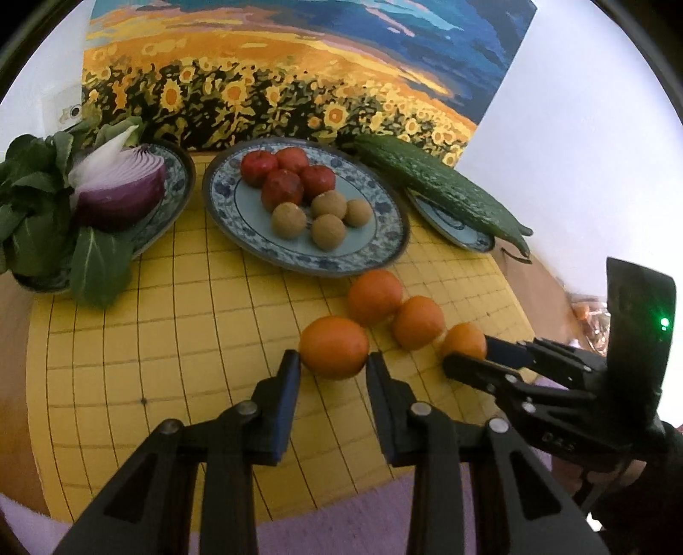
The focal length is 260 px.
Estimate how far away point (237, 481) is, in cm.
4.7
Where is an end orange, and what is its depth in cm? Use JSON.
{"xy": [333, 346], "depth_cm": 11.4}
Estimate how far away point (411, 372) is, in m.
0.16
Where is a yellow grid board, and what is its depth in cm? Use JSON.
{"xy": [207, 319], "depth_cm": 13.6}
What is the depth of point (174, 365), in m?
0.12
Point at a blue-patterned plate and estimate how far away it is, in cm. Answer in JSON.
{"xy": [233, 203], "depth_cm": 18.0}
